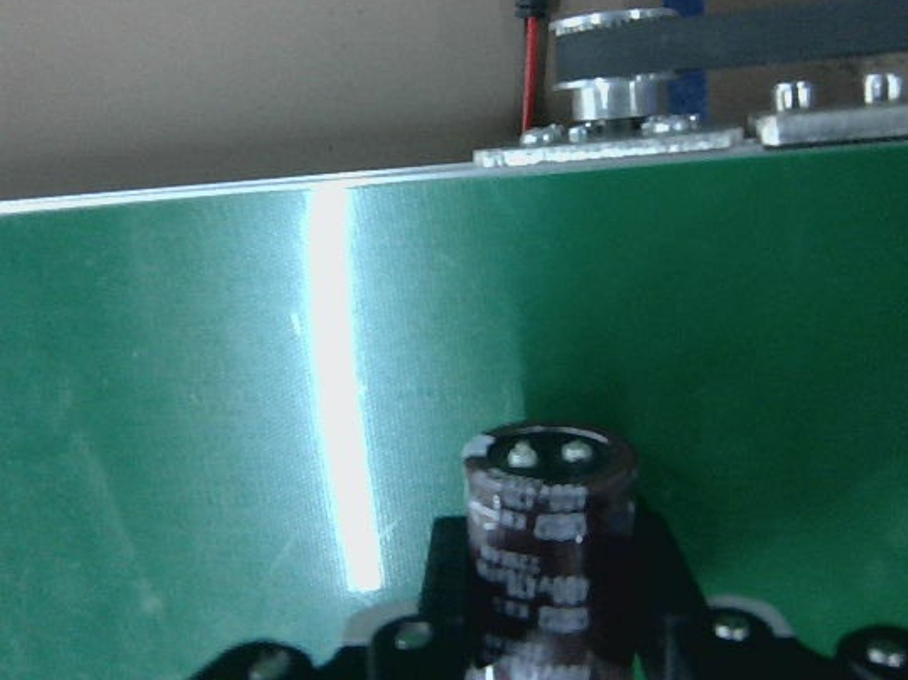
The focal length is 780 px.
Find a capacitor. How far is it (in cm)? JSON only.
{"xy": [551, 510], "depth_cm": 12.7}
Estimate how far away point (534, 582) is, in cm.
12.9
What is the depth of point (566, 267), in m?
0.148
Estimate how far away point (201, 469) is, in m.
0.176
